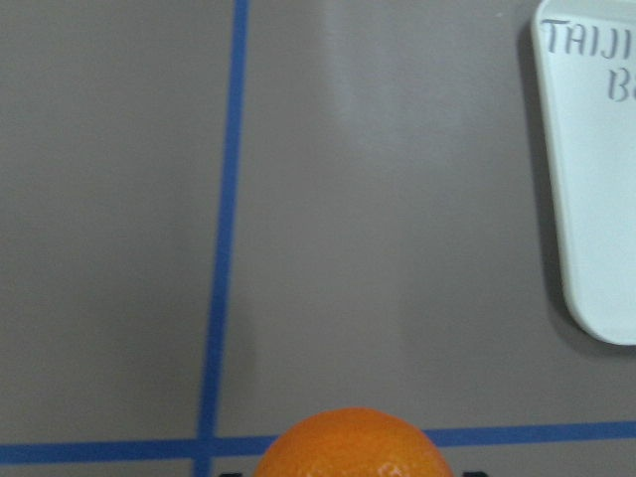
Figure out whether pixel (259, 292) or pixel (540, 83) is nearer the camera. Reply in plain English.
Weighing pixel (540, 83) against pixel (259, 292) for camera distance, the nearer is pixel (259, 292).
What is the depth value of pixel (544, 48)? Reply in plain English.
From the viewpoint of this photo, pixel (544, 48) is 35.1 cm away.
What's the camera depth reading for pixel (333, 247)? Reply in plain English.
Judging by eye, pixel (333, 247) is 28.6 cm from the camera.
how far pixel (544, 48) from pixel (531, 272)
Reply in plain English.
distance from pixel (544, 48) to pixel (531, 272) is roughly 17.9 cm
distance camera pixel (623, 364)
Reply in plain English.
Judging by eye, pixel (623, 364) is 29.4 cm from the camera.
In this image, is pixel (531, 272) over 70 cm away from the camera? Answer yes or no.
No.
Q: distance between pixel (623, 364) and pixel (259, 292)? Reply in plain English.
A string stretched from pixel (623, 364) to pixel (259, 292) would measure 23.6 cm.
